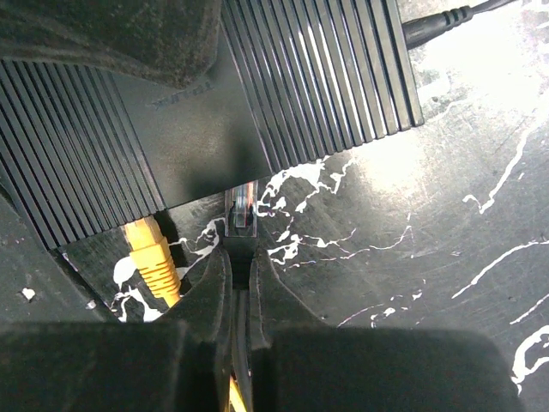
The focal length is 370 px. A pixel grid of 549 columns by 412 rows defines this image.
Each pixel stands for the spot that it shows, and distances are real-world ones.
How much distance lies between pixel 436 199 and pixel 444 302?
0.05 meters

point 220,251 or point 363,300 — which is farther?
point 363,300

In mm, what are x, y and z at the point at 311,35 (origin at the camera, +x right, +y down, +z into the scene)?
(11, -51, 113)

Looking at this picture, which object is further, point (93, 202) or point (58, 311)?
point (58, 311)

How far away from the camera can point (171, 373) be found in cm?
3.2

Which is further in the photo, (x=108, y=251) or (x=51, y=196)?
(x=108, y=251)

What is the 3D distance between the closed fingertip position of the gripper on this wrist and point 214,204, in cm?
2.1

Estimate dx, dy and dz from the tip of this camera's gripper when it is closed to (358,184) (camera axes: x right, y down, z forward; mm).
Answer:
(52, -28, 4)

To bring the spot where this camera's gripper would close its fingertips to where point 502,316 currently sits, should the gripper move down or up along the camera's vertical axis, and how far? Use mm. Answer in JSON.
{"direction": "down", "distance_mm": 29}

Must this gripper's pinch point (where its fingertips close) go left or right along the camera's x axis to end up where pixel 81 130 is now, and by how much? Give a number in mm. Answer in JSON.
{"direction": "left", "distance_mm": 44}

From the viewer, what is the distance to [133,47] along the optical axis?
0.07m

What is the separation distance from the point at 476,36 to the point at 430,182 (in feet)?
0.18

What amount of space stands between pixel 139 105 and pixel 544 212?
16.1cm

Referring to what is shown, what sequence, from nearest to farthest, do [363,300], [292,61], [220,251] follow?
1. [292,61]
2. [220,251]
3. [363,300]

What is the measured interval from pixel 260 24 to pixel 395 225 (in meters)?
0.09

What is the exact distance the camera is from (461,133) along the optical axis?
0.15m

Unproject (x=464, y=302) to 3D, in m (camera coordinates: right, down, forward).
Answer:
(0.082, 0.042, 0.167)

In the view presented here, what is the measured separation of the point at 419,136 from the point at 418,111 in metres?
0.03

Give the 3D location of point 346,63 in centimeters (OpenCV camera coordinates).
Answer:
(2.2, -4.3, 11.5)

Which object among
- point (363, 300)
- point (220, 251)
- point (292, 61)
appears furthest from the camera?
point (363, 300)

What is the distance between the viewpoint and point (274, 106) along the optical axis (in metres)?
0.12

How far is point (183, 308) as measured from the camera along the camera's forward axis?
8.5 centimetres

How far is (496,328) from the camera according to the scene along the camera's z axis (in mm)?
171

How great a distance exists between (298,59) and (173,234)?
0.09 m

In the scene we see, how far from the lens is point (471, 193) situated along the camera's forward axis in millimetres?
154

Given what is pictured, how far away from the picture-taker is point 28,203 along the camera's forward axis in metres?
0.12

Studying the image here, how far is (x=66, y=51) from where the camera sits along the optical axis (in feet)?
0.20
